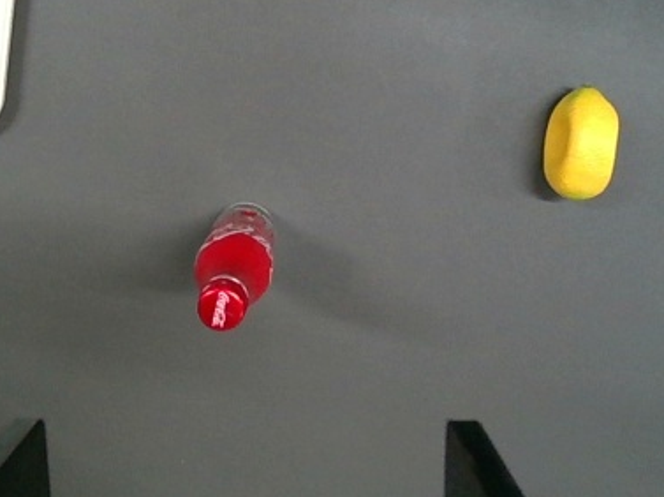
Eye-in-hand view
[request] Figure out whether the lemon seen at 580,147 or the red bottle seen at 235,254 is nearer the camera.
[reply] The red bottle is nearer the lens.
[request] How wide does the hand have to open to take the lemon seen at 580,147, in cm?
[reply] The lemon seen at 580,147: about 5.1 centimeters.
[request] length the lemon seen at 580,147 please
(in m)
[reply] Probably 0.086 meters.
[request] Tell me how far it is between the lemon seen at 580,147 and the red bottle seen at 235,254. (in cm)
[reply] Roughly 27.1 centimeters.
